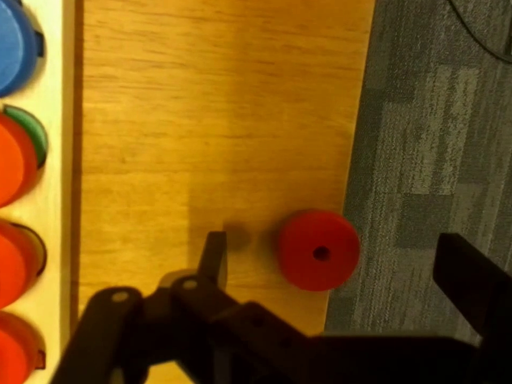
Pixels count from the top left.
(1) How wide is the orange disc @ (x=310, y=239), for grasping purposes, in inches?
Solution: 1.5 inches
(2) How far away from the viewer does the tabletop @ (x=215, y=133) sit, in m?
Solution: 0.161 meters
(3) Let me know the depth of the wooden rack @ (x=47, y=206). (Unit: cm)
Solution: 15.2 centimeters
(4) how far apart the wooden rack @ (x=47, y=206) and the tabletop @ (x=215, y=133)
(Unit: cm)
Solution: 7.1 centimeters
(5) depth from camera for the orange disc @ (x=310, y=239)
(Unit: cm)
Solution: 16.6 centimeters
